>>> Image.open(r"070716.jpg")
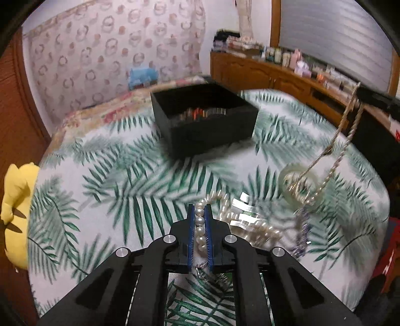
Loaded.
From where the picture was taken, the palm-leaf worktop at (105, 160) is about 204 mm away.
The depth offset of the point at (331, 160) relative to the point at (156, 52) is -1250 mm.
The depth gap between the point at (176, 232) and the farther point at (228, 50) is 1368 mm.
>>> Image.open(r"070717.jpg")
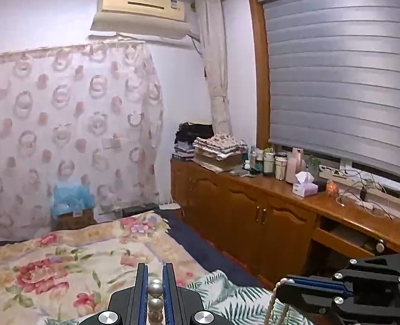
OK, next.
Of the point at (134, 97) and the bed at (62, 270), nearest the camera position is the bed at (62, 270).
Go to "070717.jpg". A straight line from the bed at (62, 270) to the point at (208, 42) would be 2185 mm long.
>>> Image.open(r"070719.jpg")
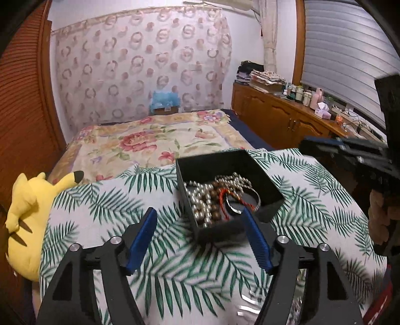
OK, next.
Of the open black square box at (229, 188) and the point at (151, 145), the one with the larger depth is the point at (151, 145).
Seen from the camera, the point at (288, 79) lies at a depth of 1452 mm.
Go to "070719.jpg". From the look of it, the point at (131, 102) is 1680 mm from the camera.
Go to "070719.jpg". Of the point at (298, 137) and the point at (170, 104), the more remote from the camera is the point at (170, 104).
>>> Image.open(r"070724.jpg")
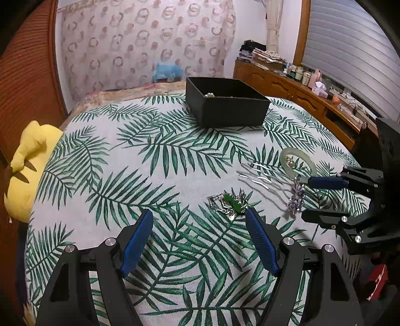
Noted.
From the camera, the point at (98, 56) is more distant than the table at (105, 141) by 982 mm.
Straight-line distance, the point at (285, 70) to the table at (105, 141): 2008 mm.
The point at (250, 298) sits 93 mm from the camera.
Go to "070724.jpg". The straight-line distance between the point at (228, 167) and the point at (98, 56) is 2167 mm.
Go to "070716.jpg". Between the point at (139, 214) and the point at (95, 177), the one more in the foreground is the point at (139, 214).
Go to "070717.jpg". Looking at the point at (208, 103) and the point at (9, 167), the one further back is the point at (208, 103).
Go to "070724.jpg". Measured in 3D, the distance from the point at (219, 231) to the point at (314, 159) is 231 mm.
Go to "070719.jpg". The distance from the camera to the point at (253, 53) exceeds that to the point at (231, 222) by 1489 mm.
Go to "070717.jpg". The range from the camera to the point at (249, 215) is 1616 mm.
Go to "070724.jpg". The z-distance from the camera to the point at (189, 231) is 135 mm.
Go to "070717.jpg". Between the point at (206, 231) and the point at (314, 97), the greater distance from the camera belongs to the point at (206, 231).
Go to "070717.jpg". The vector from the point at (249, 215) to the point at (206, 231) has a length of 578 mm.
